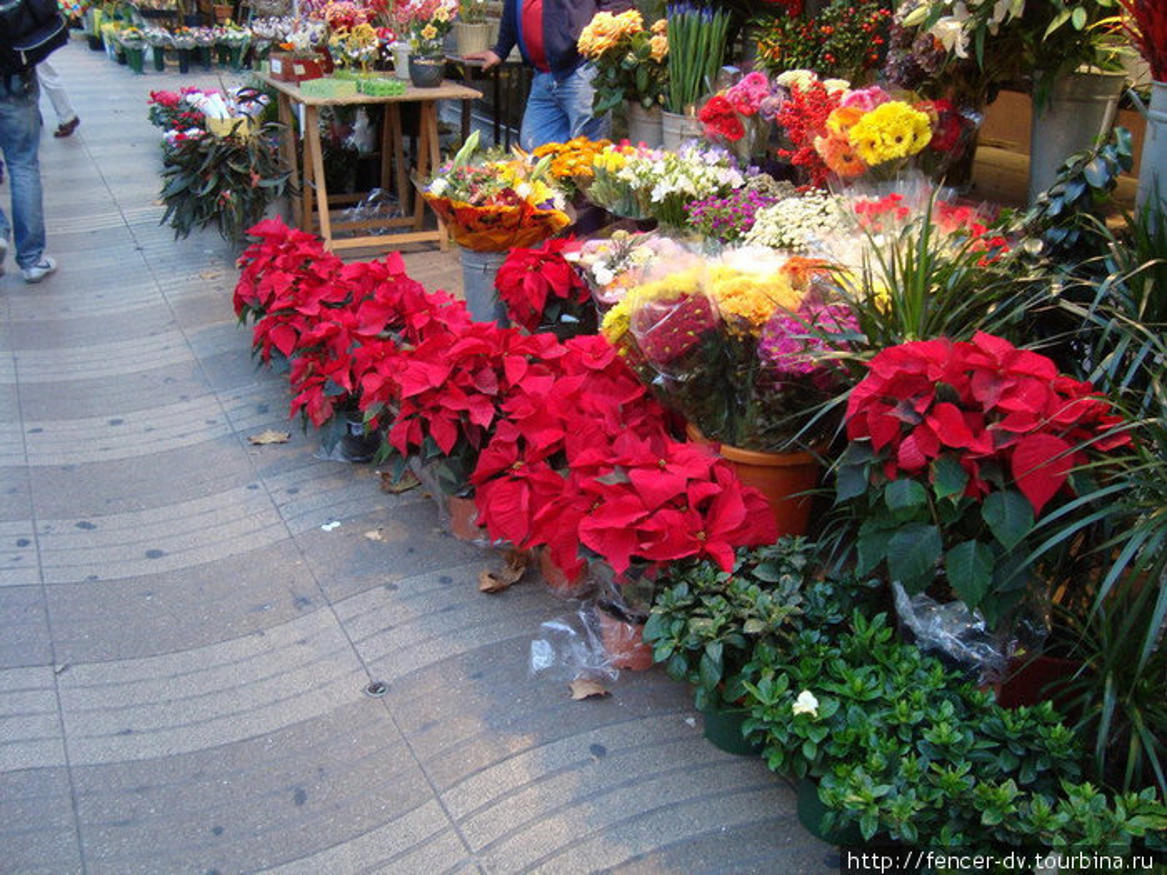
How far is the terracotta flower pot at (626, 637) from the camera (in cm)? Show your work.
Endpoints: (623, 618), (623, 670)
True size ~ 15.3 cm
Apparent size = 670 - 618 = 52 px
Focal length ~ 1100 px
Depth = focal length * true size / apparent size = 1100 * 15.3 / 52 = 323.7 cm
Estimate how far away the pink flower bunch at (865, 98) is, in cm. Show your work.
Endpoints: (840, 105), (889, 94)
True size ~ 19.8 cm
Apparent size = sqrt((889 - 840)**2 + (105 - 94)**2) = 50 px
Depth = focal length * true size / apparent size = 1100 * 19.8 / 50 = 435.6 cm
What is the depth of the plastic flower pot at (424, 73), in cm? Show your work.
Endpoints: (408, 71), (444, 71)
True size ~ 23.2 cm
Apparent size = 444 - 408 = 36 px
Depth = focal length * true size / apparent size = 1100 * 23.2 / 36 = 708.9 cm
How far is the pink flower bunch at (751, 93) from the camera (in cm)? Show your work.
Endpoints: (733, 108), (768, 78)
True size ~ 19.6 cm
Apparent size = sqrt((768 - 733)**2 + (108 - 78)**2) = 46 px
Depth = focal length * true size / apparent size = 1100 * 19.6 / 46 = 468.7 cm
